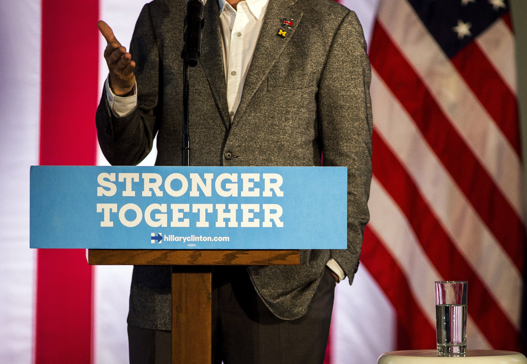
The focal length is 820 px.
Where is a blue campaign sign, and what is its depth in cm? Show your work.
Position in the image: (187, 208)
Edge pixels: (32, 208), (345, 208)
Apparent size = 345 - 32 = 313 px
Actual size ≈ 58.3 cm
Depth = focal length · actual size / apparent size = 820 · 58.3 / 313 = 152.7 cm
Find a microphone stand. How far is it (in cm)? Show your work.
Position in the image: (185, 120)
Edge pixels: (185, 60), (185, 165)
Apparent size = 165 - 60 = 105 px
Actual size ≈ 21.8 cm
Depth = focal length · actual size / apparent size = 820 · 21.8 / 105 = 170.2 cm
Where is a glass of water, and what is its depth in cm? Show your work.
Position in the image: (451, 317)
Edge pixels: (450, 280), (451, 355)
Apparent size = √((451 - 450)² + (355 - 280)²) = 75 px
Actual size ≈ 17.9 cm
Depth = focal length · actual size / apparent size = 820 · 17.9 / 75 = 195.7 cm
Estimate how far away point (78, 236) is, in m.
1.514
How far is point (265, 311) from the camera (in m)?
2.011
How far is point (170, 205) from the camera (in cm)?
151.9
